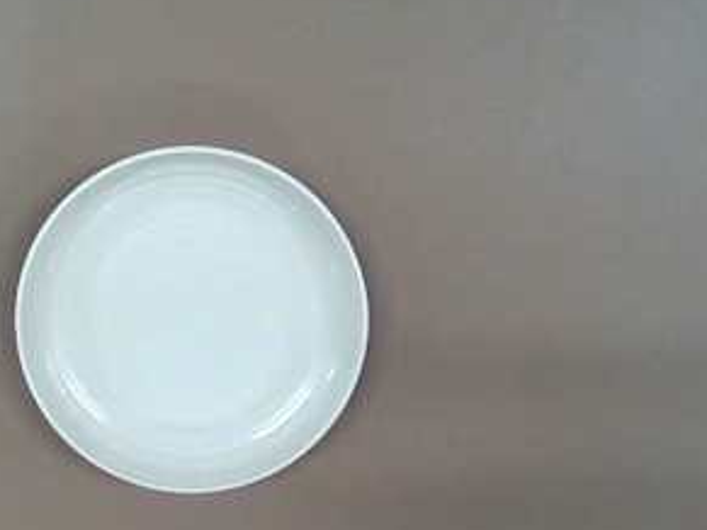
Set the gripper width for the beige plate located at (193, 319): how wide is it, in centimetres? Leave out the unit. 20.1
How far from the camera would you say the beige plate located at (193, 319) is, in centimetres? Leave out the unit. 55.2
